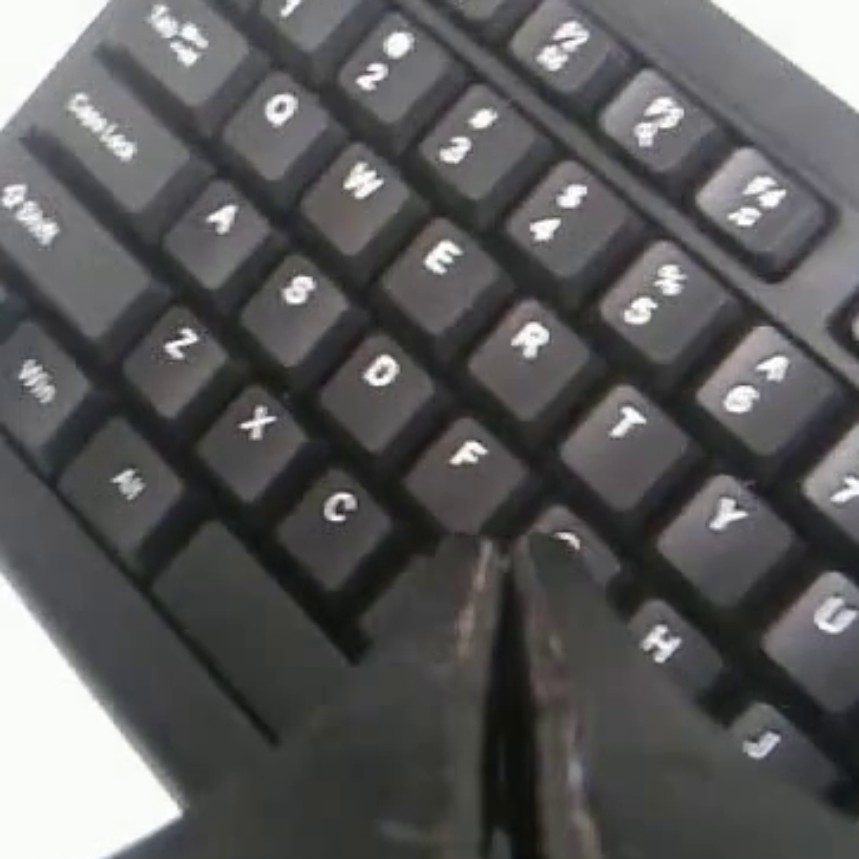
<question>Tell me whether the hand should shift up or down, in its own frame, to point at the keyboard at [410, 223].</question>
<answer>The gripper should go up.</answer>
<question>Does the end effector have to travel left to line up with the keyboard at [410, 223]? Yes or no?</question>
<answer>Yes</answer>
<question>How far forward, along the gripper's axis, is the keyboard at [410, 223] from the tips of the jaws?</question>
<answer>3.1in ahead.</answer>
